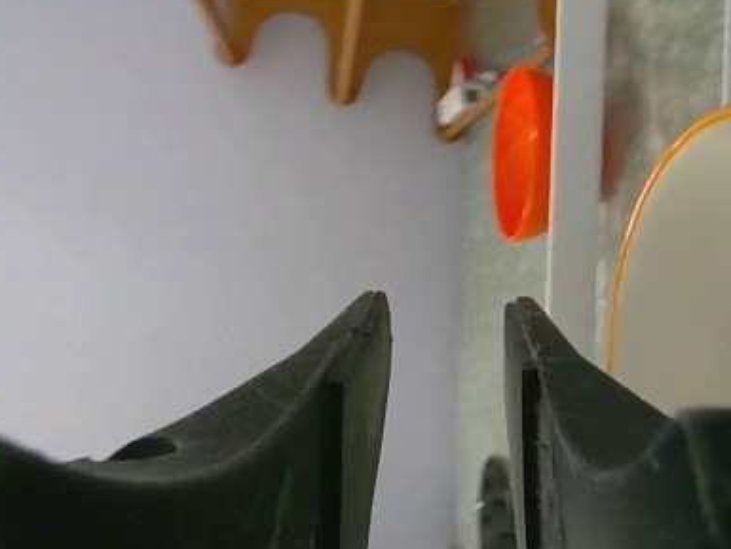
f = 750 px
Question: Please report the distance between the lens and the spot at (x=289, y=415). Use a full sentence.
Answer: The photo places the spot at (x=289, y=415) at a depth of 8.5cm.

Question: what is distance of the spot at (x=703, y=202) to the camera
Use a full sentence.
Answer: Relative to the camera, the spot at (x=703, y=202) sits at a depth of 14.7cm.

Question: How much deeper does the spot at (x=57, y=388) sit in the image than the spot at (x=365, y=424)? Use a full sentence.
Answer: The offset in depth of the spot at (x=57, y=388) relative to the spot at (x=365, y=424) is 88.1cm.

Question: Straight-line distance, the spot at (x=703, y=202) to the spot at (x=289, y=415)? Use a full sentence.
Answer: The segment joining the spot at (x=703, y=202) and the spot at (x=289, y=415) has a length of 10.4cm.

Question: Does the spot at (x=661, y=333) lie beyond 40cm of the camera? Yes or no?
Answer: No.

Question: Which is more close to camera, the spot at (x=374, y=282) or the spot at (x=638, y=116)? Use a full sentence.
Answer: In the depth comparison of the spot at (x=374, y=282) and the spot at (x=638, y=116), the closer one is the spot at (x=638, y=116).

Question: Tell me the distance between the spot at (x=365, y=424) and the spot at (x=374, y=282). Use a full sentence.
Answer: Measured in 3D, the distance from the spot at (x=365, y=424) to the spot at (x=374, y=282) is 88.4cm.

